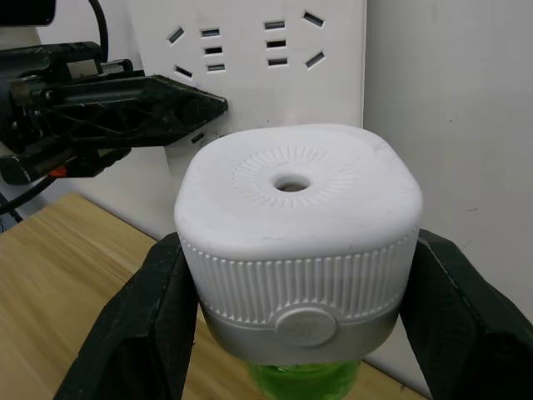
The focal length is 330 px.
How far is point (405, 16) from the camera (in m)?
0.15
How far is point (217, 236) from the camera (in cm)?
6.4
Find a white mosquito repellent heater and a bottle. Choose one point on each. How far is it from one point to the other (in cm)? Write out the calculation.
White mosquito repellent heater: pixel (296, 217), depth ≈ 6.6 cm
Bottle: pixel (326, 381), depth ≈ 9.0 cm
Gap across the image ≈ 4.9 cm
Depth gap = 9.0 − 6.6 = 2.4 cm
Distance = √(gap across the image² + depth gap²) = √(4.9² + 2.4²) = 5.5 cm
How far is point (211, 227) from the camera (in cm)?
6.6
